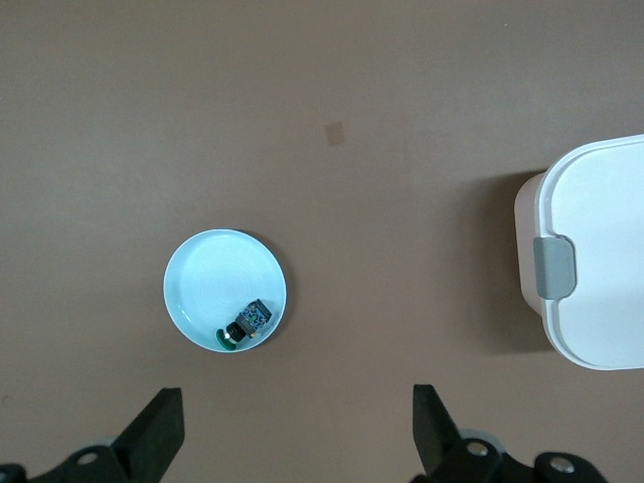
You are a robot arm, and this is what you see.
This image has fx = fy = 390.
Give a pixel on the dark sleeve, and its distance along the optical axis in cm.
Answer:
I can't spot any dark sleeve.
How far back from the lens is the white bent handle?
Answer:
I don't see any white bent handle in this image.
Estimate how far from the lens the pale blue plate is.
Answer:
~59.0 cm
